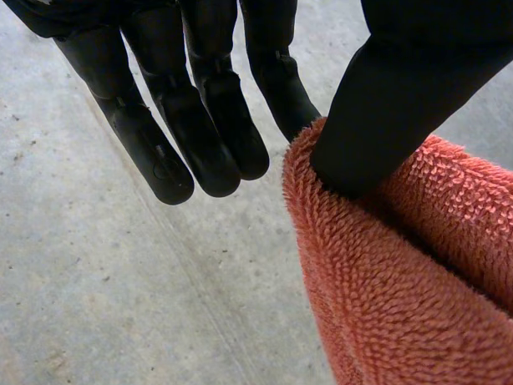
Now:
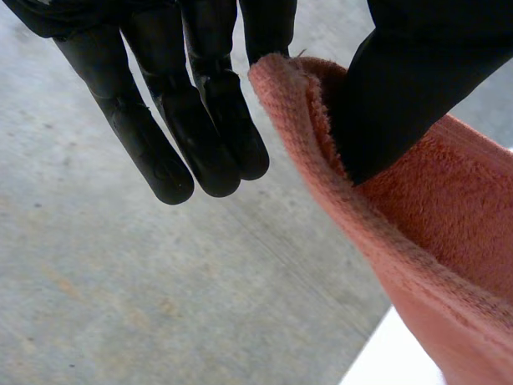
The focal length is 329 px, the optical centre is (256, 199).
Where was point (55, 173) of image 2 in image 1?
out of view
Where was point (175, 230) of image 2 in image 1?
[109, 265]
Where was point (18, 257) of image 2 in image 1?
out of view
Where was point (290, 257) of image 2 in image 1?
[238, 339]
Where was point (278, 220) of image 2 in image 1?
[236, 288]
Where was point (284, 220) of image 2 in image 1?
[243, 291]
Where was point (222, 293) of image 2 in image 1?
[137, 363]
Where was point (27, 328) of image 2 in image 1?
out of view
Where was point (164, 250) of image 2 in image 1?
[84, 286]
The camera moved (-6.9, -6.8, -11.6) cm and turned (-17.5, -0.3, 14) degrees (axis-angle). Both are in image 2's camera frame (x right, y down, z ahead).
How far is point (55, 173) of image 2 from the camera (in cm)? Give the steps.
In image 1: out of view, so can't triangulate
Depth by eye ≈ 68.1 cm
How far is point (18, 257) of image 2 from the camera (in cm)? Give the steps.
In image 1: out of view, so can't triangulate
Depth by eye ≈ 64.1 cm
